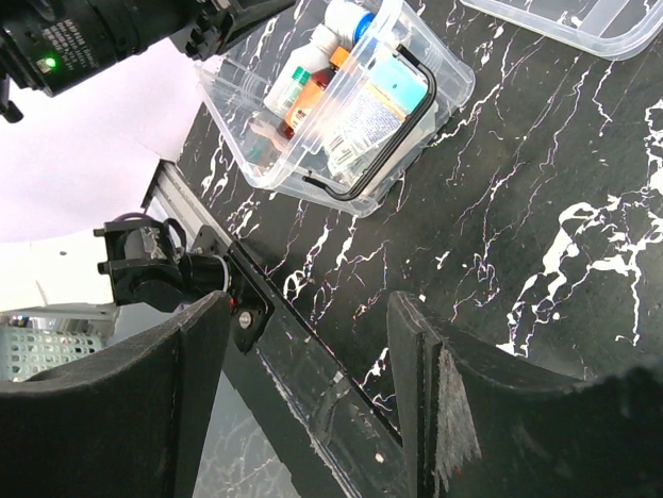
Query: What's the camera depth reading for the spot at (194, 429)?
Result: 0.107 m
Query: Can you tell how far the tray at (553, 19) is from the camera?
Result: 0.299 m
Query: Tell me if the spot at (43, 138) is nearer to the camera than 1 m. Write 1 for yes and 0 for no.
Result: 1
